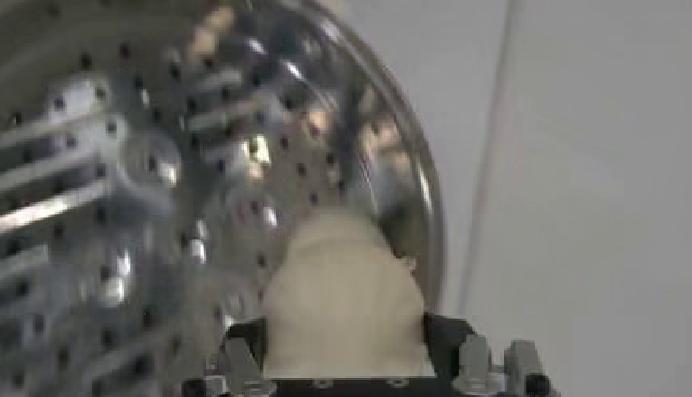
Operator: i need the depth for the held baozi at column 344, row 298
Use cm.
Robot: 22.7
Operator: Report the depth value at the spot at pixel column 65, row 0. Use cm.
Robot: 28.5
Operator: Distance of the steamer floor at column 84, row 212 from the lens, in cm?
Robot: 30.5
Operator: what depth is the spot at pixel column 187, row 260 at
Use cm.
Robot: 32.8
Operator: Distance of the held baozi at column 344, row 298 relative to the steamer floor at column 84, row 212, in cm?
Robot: 17.7
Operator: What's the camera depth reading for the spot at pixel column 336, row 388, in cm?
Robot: 15.5
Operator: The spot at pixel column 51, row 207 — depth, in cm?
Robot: 29.8
